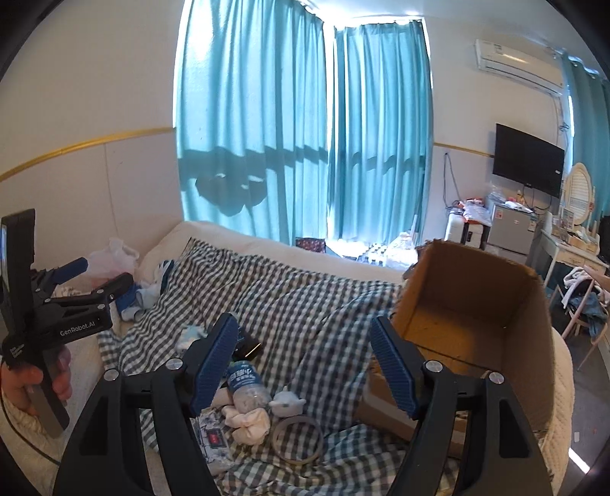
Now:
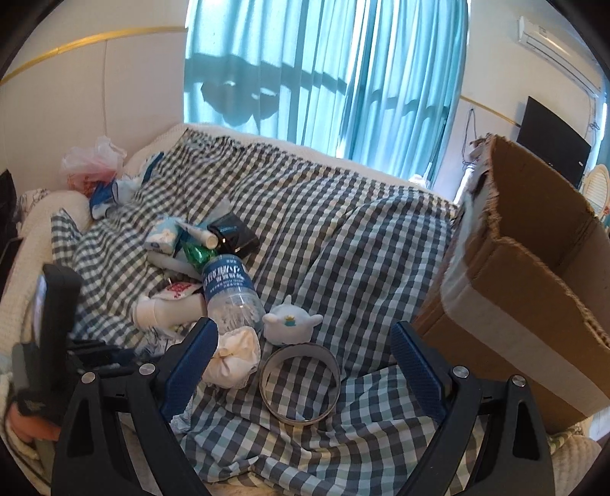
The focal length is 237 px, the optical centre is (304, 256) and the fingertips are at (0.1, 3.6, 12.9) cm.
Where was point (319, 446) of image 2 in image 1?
[310, 475]
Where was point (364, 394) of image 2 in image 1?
[339, 443]
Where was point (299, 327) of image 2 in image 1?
[292, 407]
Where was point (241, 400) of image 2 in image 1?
[261, 451]
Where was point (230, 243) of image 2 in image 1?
[241, 350]
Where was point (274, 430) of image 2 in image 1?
[283, 467]
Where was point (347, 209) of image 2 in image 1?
[324, 316]
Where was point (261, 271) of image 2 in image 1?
[266, 368]
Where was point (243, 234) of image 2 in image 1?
[250, 342]
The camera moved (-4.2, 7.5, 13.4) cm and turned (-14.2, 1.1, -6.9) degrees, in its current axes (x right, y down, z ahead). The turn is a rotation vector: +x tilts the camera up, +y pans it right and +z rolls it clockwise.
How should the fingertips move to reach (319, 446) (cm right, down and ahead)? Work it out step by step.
Match in image 1: (310, 475)
Lens distortion: too large to triangulate
Estimated depth ≈ 15.3 cm
Right of the camera ≈ 1.3 cm
Down from the camera ≈ 16.3 cm
From the fingertips = (right, down, depth) - fingertips = (1.3, 16.3, 15.3) - (0.1, 3.6, 12.9) = (1.2, 12.7, 2.4) cm
Is that point where the fingertips would close? no
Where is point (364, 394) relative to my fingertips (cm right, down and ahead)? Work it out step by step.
Match in image 1: (339, 443)
Lens distortion: too large to triangulate
Estimated depth ≈ 19.7 cm
Right of the camera ≈ 5.8 cm
Down from the camera ≈ 13.5 cm
From the fingertips = (right, down, depth) - fingertips = (5.8, 13.5, 19.7) - (0.1, 3.6, 12.9) = (5.7, 9.9, 6.8) cm
Is that point where the fingertips would close? no
